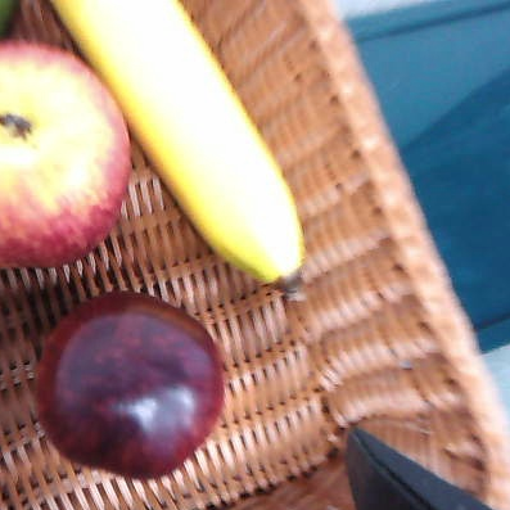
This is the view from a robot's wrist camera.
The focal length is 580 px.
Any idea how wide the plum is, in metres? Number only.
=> 0.059
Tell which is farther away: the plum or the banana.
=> banana
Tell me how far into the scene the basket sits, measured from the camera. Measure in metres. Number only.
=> 0.203
